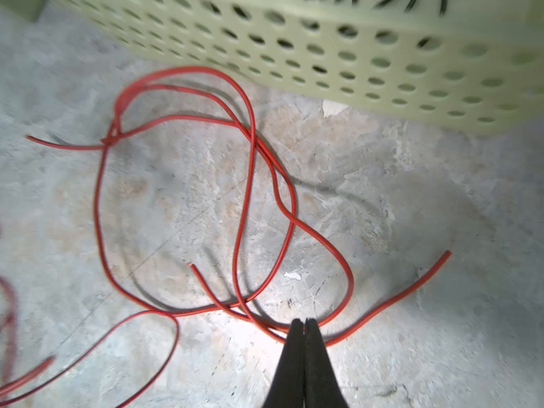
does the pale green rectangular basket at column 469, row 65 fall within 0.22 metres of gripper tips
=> yes
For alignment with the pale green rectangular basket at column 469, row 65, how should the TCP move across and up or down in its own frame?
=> right 0.069 metres / up 0.093 metres
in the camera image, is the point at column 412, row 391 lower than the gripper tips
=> yes
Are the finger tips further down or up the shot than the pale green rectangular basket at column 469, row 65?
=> down
